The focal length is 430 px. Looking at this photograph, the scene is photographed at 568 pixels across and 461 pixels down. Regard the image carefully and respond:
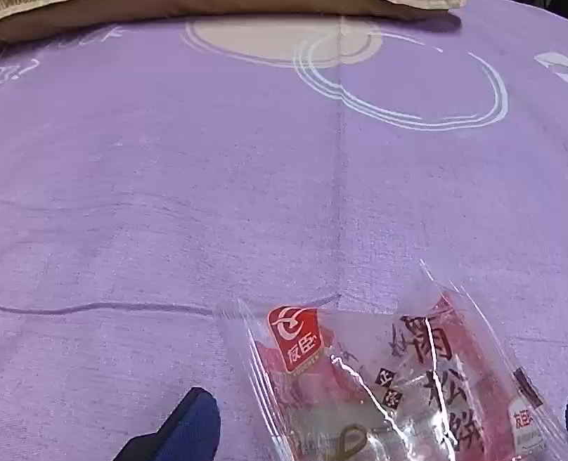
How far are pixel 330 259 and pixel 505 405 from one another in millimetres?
80

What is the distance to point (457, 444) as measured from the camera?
0.333 feet

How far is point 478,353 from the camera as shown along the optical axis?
0.119 metres

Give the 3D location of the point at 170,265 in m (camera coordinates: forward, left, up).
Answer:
(0.154, 0.042, -0.012)

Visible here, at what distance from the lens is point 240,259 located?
0.515 feet

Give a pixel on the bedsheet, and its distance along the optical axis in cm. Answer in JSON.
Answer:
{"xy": [110, 212], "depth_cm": 17.1}

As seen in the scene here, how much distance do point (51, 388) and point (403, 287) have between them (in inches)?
5.02

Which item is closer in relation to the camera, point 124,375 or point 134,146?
point 124,375

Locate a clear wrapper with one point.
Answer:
(392, 417)

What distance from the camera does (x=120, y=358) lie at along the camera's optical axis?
5.04 inches

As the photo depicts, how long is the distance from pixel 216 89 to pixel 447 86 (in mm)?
150

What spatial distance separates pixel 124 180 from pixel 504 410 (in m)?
0.173

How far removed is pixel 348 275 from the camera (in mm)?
154

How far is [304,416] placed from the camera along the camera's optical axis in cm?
11.5

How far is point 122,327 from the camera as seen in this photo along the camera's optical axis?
13.5cm

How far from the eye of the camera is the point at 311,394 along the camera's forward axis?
11.9 cm

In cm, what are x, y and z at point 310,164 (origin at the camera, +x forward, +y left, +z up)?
(19.6, -1.1, 3.0)

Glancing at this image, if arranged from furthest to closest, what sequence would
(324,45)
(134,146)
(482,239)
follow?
(324,45) > (134,146) > (482,239)

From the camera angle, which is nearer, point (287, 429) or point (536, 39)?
point (287, 429)
